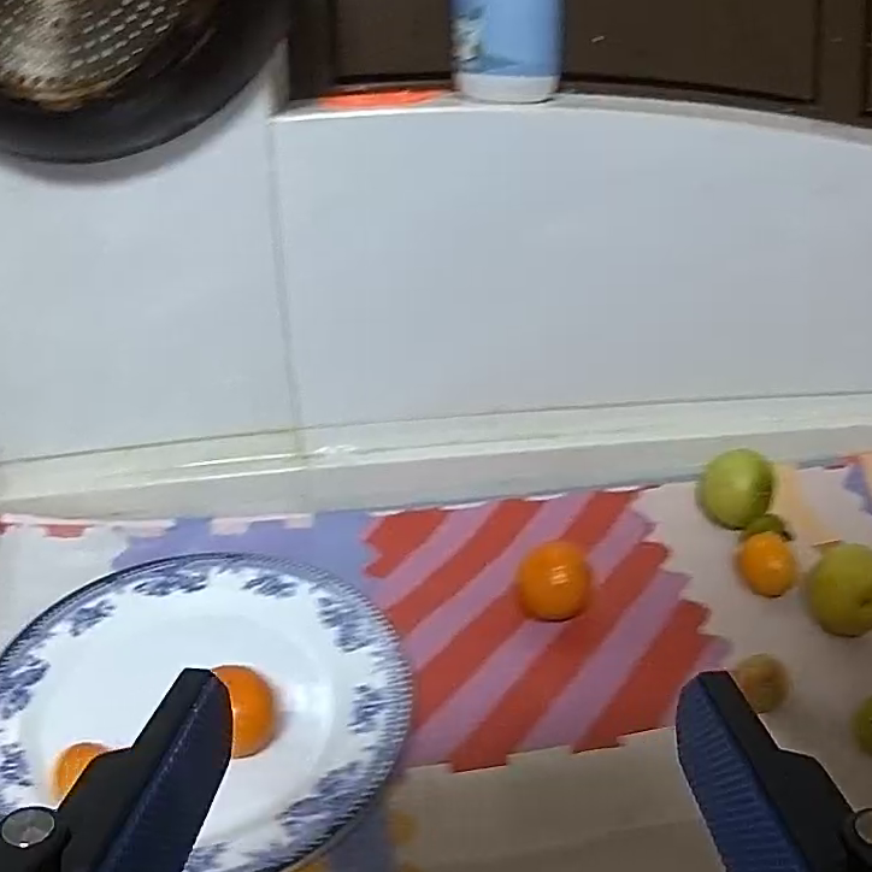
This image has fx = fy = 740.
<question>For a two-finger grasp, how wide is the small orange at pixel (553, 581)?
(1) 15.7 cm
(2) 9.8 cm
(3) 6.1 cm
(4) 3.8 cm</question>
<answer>(4)</answer>
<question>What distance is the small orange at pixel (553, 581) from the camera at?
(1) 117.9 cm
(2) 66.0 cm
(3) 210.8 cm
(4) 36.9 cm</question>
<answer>(4)</answer>
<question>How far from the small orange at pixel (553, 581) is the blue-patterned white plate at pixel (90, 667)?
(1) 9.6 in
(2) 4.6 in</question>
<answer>(1)</answer>
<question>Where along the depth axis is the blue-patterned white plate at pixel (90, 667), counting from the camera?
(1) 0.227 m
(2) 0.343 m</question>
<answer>(2)</answer>
